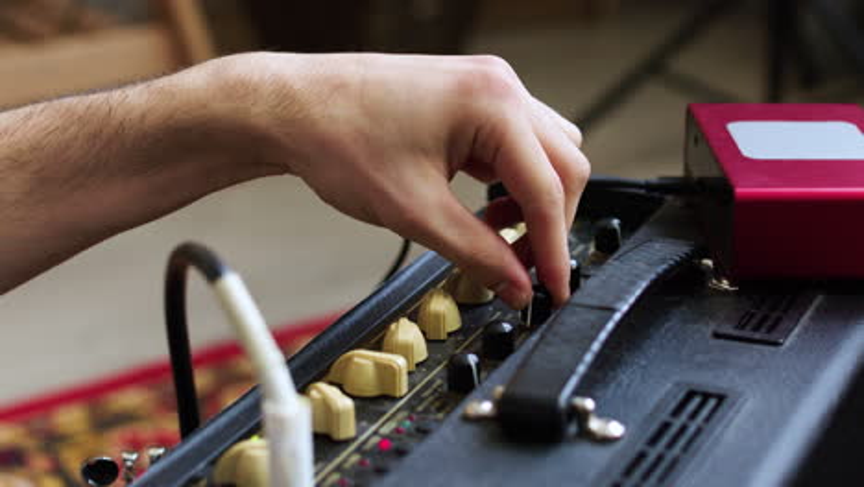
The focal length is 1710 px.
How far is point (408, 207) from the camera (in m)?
0.811
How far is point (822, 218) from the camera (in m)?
0.821
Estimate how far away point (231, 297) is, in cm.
63.7
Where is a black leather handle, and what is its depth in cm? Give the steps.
Location: (582, 340)
Opposite edges: (508, 432), (661, 238)
Apparent size = √((661 − 508)² + (432 − 238)²) = 247 px
Real size ≈ 10.5 cm
Distance = focal length × real size ÷ apparent size = 1710 × 10.5 ÷ 247 = 72.7 cm
